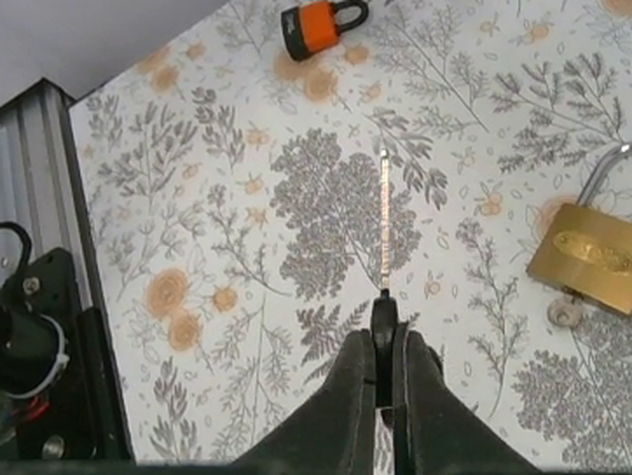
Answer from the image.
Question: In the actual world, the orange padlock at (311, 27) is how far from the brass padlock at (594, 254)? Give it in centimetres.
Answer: 30.4

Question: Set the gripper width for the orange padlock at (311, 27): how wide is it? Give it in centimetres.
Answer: 3.9

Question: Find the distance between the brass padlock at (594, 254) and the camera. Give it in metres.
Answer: 0.395

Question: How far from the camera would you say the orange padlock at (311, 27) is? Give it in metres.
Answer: 0.554

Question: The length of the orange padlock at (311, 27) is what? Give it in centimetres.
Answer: 7.0

